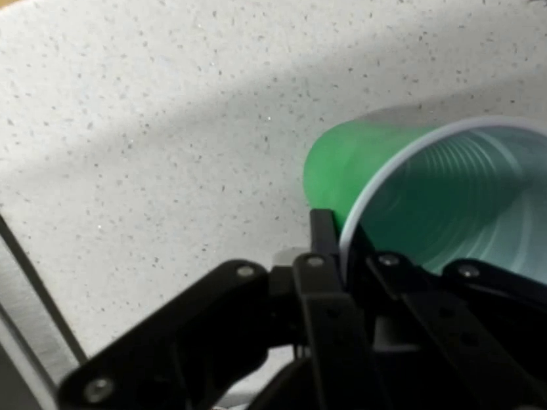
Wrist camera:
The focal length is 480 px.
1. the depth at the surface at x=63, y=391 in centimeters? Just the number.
8.3
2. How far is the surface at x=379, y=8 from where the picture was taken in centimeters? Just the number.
26.6
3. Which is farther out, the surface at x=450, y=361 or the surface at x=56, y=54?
surface at x=56, y=54
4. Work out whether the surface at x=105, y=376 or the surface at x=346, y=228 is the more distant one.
surface at x=346, y=228
